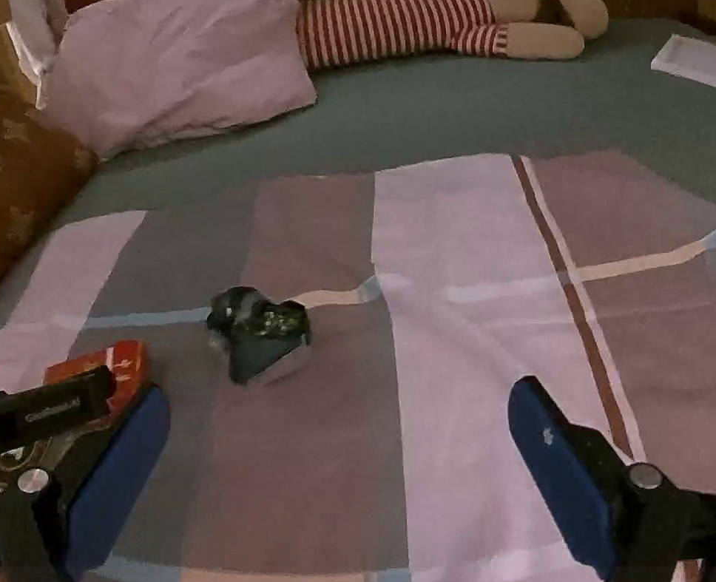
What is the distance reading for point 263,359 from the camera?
0.28 m

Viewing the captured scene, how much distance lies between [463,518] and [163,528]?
6.56 inches

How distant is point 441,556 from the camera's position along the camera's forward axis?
0.641ft

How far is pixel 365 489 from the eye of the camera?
0.23m

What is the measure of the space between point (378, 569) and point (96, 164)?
71.4 cm

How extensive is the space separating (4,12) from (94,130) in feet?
1.47

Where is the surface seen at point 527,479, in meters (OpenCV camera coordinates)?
(0.089, 0.101, 0.216)

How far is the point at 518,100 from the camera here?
58.1 centimetres

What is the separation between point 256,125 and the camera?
2.117ft

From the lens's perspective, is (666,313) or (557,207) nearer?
(666,313)

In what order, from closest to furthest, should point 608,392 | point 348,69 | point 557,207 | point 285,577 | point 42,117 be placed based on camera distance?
1. point 285,577
2. point 608,392
3. point 557,207
4. point 42,117
5. point 348,69

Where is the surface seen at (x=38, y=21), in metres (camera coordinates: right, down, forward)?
(-0.735, -0.607, 0.719)

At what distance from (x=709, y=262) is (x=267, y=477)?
1.189 feet

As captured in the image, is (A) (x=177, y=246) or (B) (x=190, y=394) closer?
(B) (x=190, y=394)

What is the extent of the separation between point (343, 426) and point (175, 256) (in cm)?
25.4

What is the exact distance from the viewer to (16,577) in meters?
0.04

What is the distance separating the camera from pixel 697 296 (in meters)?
0.27

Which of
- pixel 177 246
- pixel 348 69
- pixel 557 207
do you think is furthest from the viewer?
pixel 348 69

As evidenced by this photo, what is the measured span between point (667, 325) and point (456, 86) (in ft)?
1.69

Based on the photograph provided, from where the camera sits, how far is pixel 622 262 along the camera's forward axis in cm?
31.6

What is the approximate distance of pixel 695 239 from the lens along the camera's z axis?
12.13 inches

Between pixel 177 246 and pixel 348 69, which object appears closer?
pixel 177 246

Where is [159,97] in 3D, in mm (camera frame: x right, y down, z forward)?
(-314, -303, 625)
